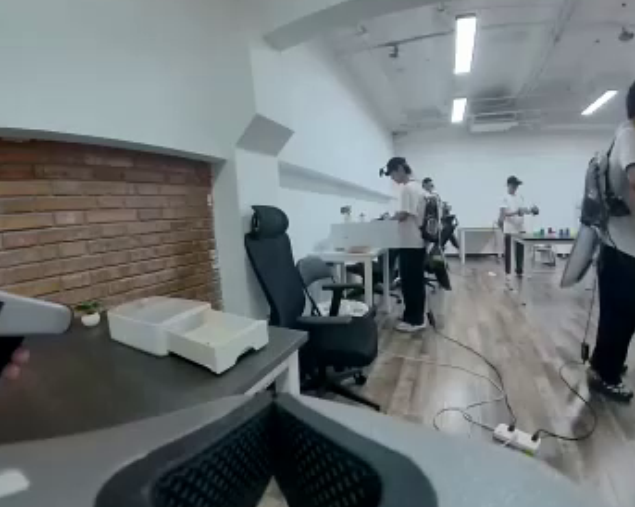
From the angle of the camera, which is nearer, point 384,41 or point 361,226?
point 361,226

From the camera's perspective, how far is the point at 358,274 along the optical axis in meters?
3.416

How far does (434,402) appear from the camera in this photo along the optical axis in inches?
57.35

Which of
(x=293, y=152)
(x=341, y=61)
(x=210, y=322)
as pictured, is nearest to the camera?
(x=210, y=322)

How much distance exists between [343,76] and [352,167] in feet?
3.981

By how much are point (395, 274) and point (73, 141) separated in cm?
316.3

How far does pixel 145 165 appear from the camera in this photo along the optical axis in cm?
106.8

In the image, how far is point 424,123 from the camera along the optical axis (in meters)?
5.001

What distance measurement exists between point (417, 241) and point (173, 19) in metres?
2.320

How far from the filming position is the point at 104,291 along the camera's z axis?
895mm

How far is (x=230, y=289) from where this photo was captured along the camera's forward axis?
1.487 metres

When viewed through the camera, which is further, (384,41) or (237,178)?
(384,41)

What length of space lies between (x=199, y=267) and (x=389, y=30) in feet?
10.383

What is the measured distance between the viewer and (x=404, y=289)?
8.478 feet

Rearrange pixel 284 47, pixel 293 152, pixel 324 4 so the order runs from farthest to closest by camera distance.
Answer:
pixel 293 152, pixel 284 47, pixel 324 4

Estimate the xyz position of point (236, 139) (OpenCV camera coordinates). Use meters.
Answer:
(-0.406, -0.591, 1.344)

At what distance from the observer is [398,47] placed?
117.83 inches

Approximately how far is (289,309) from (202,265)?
1.691 ft

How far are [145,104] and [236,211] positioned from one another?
67.2 centimetres

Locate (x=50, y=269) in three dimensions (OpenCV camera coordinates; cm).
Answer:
(-90.5, 5.1, 70.4)

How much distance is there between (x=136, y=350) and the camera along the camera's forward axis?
59.6 centimetres

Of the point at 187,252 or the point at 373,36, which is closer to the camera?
the point at 187,252

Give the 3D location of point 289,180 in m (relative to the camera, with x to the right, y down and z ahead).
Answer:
(-0.221, -0.604, 2.266)
